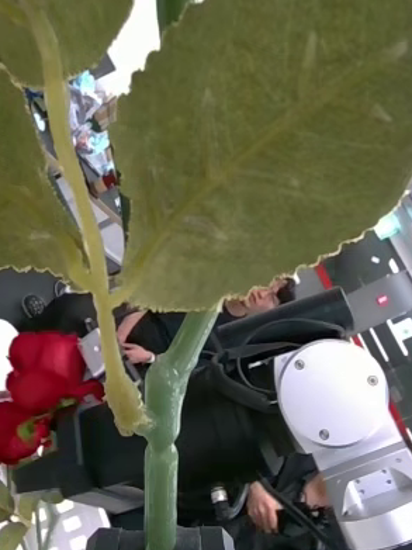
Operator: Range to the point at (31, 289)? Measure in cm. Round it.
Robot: about 304 cm
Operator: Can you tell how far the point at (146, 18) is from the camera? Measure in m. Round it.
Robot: about 2.51 m
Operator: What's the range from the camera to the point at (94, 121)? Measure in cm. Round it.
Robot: about 242 cm
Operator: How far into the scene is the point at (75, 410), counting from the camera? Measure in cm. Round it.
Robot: about 41 cm
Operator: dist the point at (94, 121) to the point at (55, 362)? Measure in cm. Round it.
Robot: about 217 cm
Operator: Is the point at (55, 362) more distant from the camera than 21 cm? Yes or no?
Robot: yes
